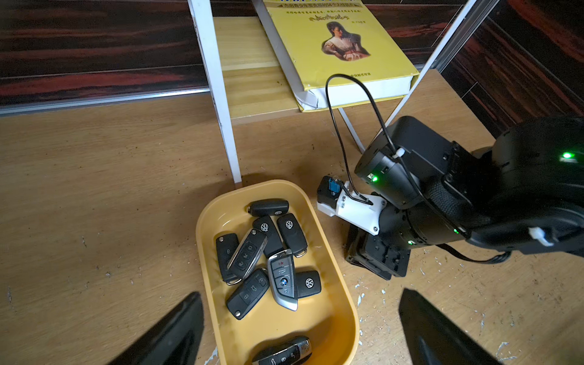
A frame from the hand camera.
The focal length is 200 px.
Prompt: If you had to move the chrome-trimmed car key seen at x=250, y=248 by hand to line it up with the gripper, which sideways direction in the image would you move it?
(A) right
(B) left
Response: A

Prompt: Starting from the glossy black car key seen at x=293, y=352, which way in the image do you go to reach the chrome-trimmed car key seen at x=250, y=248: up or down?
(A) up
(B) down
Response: A

